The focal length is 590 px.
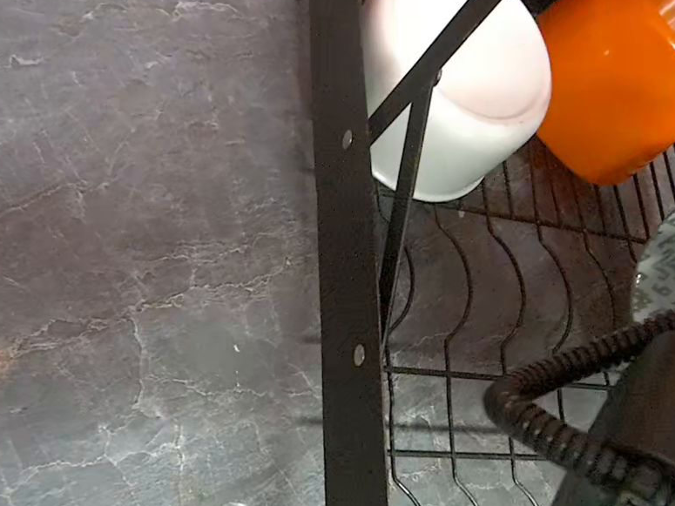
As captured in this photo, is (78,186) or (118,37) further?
(118,37)

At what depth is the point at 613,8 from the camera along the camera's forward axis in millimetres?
353

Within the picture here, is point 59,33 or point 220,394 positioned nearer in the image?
point 220,394

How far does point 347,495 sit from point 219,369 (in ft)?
0.27

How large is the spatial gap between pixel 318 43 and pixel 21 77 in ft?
0.50

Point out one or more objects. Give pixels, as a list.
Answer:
- white bowl (459, 74)

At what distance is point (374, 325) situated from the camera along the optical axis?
9.20 inches

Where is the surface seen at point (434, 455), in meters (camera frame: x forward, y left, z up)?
(0.281, -0.045, -0.091)

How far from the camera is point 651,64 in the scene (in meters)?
0.35

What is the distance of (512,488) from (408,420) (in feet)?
0.23

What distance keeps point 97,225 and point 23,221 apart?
3.3cm

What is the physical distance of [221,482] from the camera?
0.826 feet

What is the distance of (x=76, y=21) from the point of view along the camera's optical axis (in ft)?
1.00

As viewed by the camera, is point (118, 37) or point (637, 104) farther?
point (637, 104)

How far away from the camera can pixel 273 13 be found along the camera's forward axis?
368mm

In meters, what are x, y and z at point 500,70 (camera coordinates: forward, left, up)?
(0.312, -0.075, 0.079)

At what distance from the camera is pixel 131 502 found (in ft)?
0.76

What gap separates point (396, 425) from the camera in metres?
0.30
